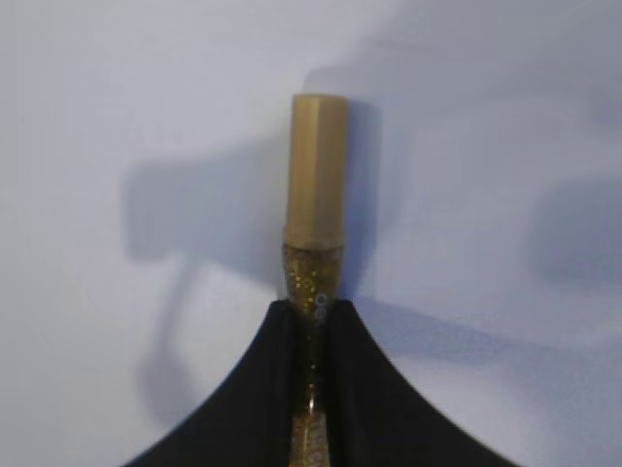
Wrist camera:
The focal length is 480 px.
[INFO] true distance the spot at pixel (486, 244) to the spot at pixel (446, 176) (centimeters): 1.9
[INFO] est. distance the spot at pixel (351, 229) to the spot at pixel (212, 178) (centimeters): 3.6
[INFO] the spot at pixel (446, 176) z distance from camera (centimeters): 10.8
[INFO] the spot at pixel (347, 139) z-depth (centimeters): 10.8
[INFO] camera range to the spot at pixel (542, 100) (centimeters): 10.1
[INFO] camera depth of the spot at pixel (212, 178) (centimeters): 11.5
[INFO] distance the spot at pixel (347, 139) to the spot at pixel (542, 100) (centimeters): 4.2
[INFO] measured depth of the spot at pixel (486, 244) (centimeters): 11.1
